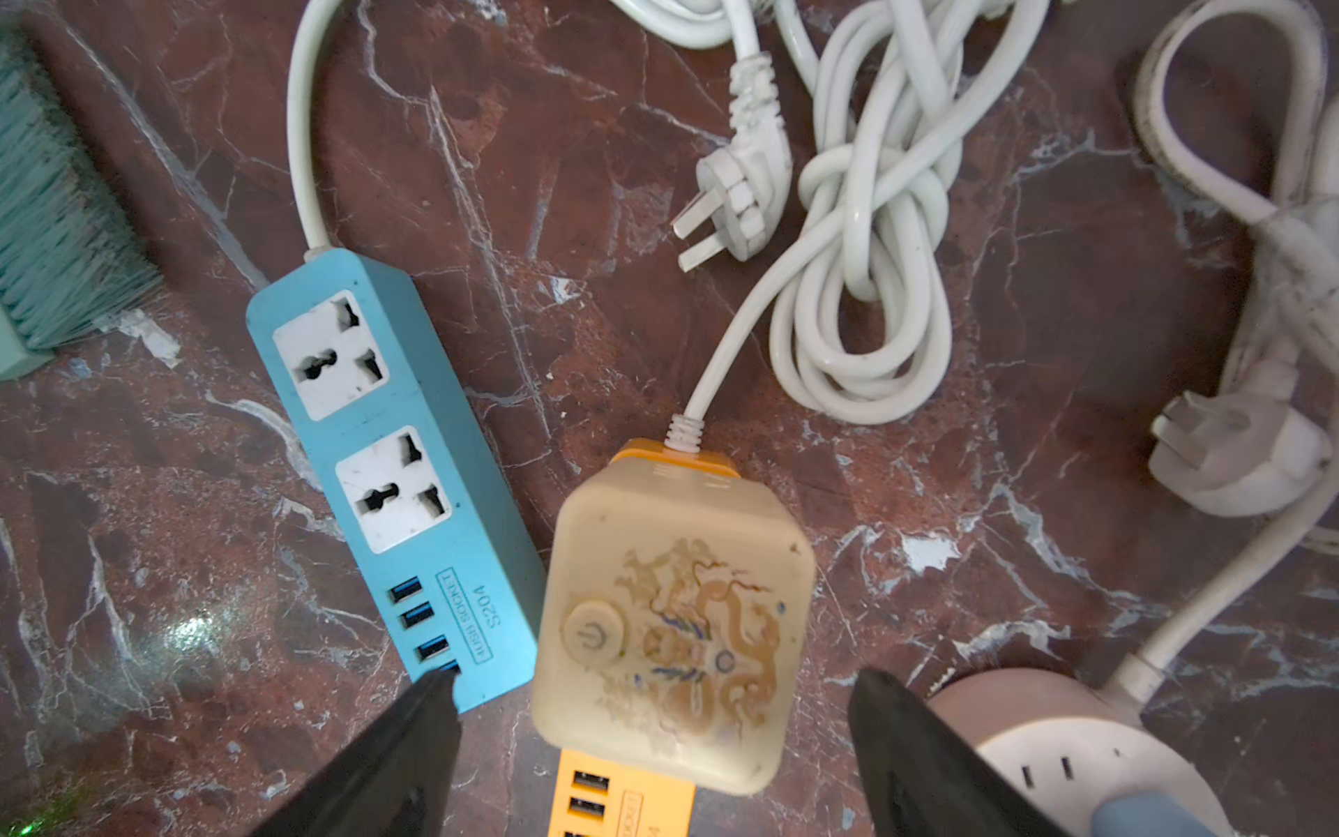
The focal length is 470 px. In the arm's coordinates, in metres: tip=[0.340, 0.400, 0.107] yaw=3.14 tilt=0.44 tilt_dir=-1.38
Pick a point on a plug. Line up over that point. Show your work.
Plug: pixel (674, 637)
Going straight down, the gripper lands at: (659, 678)
Error right in the picture ≈ 0.004 m
Error up in the picture ≈ 0.008 m
Picture right, in the arm's axes = (cos(yaw), sin(yaw)) = (cos(3.14), sin(3.14)) = (-1.000, 0.002)
Picture up, in the arm's axes = (-sin(yaw), cos(yaw)) = (-0.002, -1.000)
Move = error right × picture right + error up × picture up = 0.004 × (-1.000, 0.002) + 0.008 × (-0.002, -1.000) = (-0.004, -0.008) m
Target = tip + move = (0.340, 0.400) + (-0.004, -0.008) = (0.336, 0.392) m
Length of the move = √((-0.004)² + (-0.008)²) = 0.009 m
Lined up to begin with (within 0.02 m)? 0.009 < 0.02, so yes
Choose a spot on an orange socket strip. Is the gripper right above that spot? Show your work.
Orange socket strip: pixel (623, 796)
Going straight down, the gripper lands at: (659, 678)
Error right in the picture ≈ -0.018 m
Error up in the picture ≈ -0.076 m
Picture right, in the arm's axes = (cos(yaw), sin(yaw)) = (cos(3.14), sin(3.14)) = (-1.000, 0.002)
Picture up, in the arm's axes = (-sin(yaw), cos(yaw)) = (-0.002, -1.000)
Move = error right × picture right + error up × picture up = -0.018 × (-1.000, 0.002) + (-0.076) × (-0.002, -1.000) = (0.018, 0.076) m
Target = tip + move = (0.340, 0.400) + (0.018, 0.076) = (0.358, 0.476) m
Length of the move = √(0.018² + 0.076²) = 0.078 m
Lined up (within 0.02 m)? 0.078 ≥ 0.02, so no
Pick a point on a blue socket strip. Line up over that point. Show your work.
Blue socket strip: pixel (390, 463)
Going straight down, the gripper lands at: (659, 678)
Error right in the picture ≈ -0.100 m
Error up in the picture ≈ 0.034 m
Picture right, in the arm's axes = (cos(yaw), sin(yaw)) = (cos(3.14), sin(3.14)) = (-1.000, 0.002)
Picture up, in the arm's axes = (-sin(yaw), cos(yaw)) = (-0.002, -1.000)
Move = error right × picture right + error up × picture up = -0.100 × (-1.000, 0.002) + 0.034 × (-0.002, -1.000) = (0.100, -0.034) m
Target = tip + move = (0.340, 0.400) + (0.100, -0.034) = (0.440, 0.366) m
Length of the move = √(0.100² + (-0.034)²) = 0.106 m
Lined up to begin with (within 0.02 m)? 0.106 ≥ 0.02, so no
